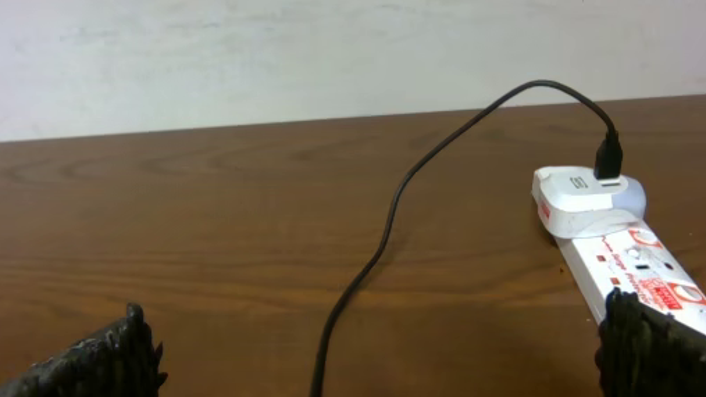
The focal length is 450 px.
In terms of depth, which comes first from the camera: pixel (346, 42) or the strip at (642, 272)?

The strip at (642, 272).

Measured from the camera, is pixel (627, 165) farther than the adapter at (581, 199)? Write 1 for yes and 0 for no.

1

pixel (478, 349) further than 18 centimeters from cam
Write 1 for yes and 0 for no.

1

